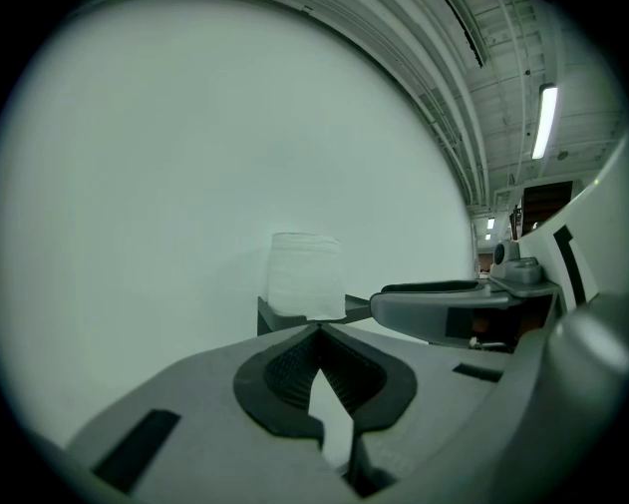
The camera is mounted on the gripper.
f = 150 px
camera depth of the spot at (387, 251) - 42.6 centimeters
the holder located at (277, 319) z distance from camera - 15.0 centimeters
Euclidean the holder located at (277, 319)–the spot at (430, 260) - 79.5 centimeters
viewer distance to the spot at (350, 232) - 34.5 centimeters
the spot at (225, 198) z-depth - 20.9 centimeters
the spot at (287, 227) depth (from camera) - 26.3 centimeters
viewer distance to the spot at (216, 287) - 19.7 centimeters
farther target (the spot at (430, 260), the spot at (252, 195)) - the spot at (430, 260)
